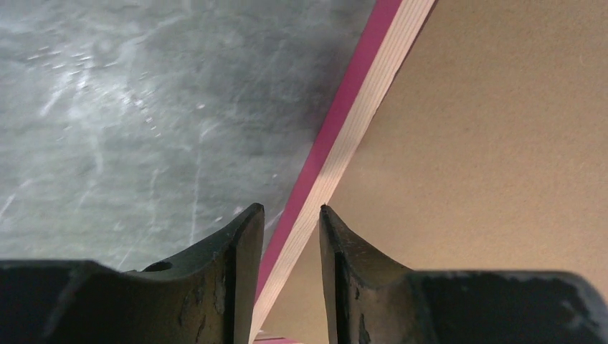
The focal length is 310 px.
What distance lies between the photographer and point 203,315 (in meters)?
0.062

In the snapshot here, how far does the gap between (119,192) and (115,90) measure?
0.188 ft

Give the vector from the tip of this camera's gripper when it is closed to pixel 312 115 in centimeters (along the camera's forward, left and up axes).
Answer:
(1.8, -1.1, 4.9)

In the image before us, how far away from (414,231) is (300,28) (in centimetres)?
17.3

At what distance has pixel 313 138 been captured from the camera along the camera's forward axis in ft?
0.578

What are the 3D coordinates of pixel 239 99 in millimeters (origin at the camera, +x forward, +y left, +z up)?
(151, 31, 36)

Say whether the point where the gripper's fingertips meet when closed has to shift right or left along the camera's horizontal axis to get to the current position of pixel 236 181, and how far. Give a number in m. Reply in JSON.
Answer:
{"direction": "left", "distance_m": 0.032}

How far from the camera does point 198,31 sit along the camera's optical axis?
129 mm

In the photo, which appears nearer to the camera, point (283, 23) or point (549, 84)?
point (283, 23)

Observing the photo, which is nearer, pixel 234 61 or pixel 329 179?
pixel 234 61

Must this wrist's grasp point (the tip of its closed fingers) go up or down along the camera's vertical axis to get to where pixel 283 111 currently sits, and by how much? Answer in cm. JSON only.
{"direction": "up", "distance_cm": 5.0}

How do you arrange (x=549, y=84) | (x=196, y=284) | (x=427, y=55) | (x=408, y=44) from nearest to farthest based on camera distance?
(x=196, y=284) < (x=408, y=44) < (x=427, y=55) < (x=549, y=84)

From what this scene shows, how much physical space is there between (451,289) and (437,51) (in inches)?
6.03

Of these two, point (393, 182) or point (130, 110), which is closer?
point (130, 110)

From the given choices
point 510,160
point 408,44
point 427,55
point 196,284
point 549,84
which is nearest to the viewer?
point 196,284

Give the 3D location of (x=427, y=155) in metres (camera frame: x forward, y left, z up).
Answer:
(0.196, -0.079, 0.012)

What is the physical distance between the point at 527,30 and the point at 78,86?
0.710 feet

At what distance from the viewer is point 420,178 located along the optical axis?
20.7 centimetres

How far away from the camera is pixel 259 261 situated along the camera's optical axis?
13.5cm

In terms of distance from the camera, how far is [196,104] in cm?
14.7

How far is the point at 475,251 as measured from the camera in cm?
26.7

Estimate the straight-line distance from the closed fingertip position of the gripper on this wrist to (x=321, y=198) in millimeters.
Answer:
33

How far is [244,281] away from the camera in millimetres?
102

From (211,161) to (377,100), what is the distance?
0.302 ft

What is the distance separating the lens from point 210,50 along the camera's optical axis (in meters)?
0.135

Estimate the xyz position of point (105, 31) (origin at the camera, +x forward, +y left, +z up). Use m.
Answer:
(0.121, 0.078, 0.056)

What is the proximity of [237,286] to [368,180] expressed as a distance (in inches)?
4.89
